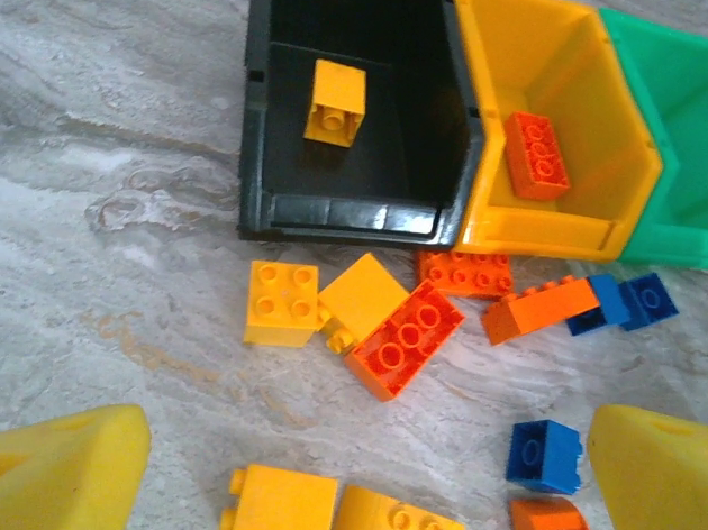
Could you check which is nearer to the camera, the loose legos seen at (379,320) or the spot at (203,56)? The loose legos seen at (379,320), by the look of it.
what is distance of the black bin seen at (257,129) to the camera About 19.9 cm.
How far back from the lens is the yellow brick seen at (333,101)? Estimated at 26.3 cm.
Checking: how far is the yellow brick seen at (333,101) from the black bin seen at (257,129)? Approximately 8.0 cm.
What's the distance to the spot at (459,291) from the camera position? Close to 26.6 cm.
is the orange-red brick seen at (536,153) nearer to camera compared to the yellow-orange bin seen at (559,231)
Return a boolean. False
